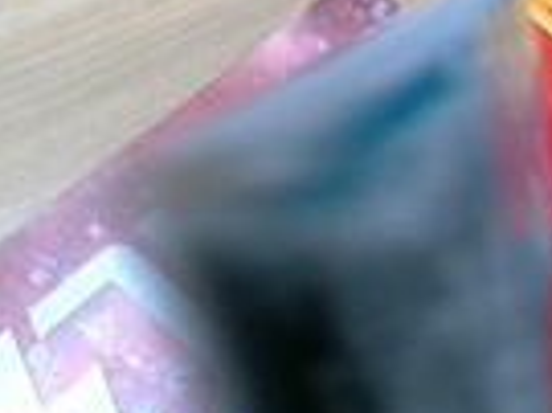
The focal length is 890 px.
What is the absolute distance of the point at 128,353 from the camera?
0.159 meters

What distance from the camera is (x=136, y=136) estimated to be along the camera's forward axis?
0.217 meters

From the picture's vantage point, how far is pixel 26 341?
0.155 metres

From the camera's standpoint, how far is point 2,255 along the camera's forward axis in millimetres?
161

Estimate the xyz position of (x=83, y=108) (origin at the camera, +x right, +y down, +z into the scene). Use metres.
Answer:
(-0.043, -0.023, 0.221)

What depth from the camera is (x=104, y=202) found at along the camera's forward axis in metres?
0.171

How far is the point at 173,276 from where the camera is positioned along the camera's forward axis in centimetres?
16.9

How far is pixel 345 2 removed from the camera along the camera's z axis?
0.212m

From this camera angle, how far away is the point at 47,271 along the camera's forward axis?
0.529ft

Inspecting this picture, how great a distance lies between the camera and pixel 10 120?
214mm
